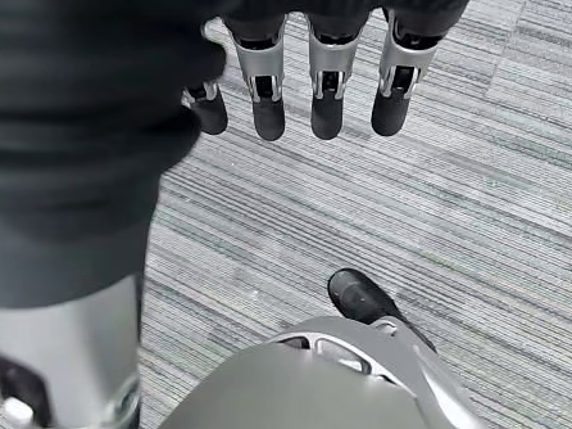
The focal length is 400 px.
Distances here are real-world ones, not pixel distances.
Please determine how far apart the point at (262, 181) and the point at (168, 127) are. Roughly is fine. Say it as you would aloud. fifty-six centimetres
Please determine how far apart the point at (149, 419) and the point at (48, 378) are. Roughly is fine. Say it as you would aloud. sixty-four centimetres
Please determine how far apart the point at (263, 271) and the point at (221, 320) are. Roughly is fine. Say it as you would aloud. ten centimetres
